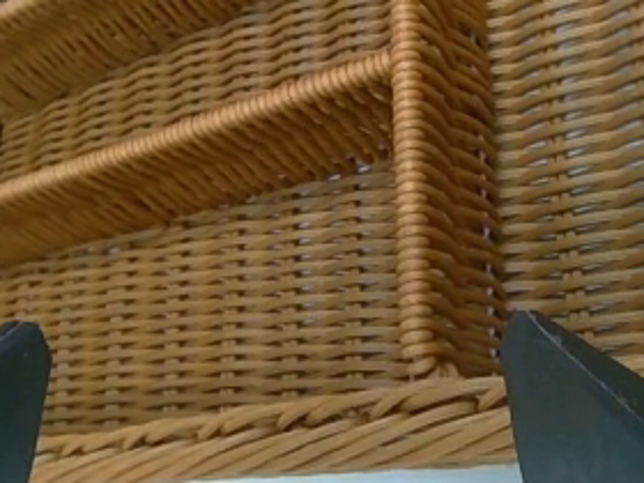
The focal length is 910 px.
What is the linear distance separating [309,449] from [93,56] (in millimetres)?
236

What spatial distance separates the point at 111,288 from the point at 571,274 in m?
0.18

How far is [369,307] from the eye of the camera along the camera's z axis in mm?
281

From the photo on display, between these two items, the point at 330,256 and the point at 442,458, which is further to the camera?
the point at 330,256

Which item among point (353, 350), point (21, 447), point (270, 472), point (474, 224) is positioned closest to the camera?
point (21, 447)

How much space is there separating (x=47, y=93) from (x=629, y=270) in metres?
0.28

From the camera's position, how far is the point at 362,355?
0.28 meters

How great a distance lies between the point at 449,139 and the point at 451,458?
0.276 ft

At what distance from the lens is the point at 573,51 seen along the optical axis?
26.2 centimetres

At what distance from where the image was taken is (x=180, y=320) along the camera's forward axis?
323mm

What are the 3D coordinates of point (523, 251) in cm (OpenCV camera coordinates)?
(5.5, 0.3, 25.1)

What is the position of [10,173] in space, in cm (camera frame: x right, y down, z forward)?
(-14.6, -3.2, 41.9)

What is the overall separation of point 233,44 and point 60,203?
92 millimetres

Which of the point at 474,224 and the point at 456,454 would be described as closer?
the point at 456,454

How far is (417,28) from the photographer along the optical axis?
0.23m

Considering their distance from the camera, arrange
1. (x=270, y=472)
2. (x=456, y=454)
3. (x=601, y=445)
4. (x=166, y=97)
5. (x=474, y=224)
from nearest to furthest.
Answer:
(x=601, y=445), (x=456, y=454), (x=270, y=472), (x=474, y=224), (x=166, y=97)

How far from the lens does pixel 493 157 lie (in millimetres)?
262

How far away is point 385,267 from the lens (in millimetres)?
282

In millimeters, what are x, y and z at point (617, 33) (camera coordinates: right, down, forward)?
(84, -59, 257)

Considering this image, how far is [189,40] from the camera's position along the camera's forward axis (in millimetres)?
371

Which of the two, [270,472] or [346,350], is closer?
[270,472]

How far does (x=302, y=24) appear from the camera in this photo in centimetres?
33.7

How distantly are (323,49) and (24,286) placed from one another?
16.3 centimetres
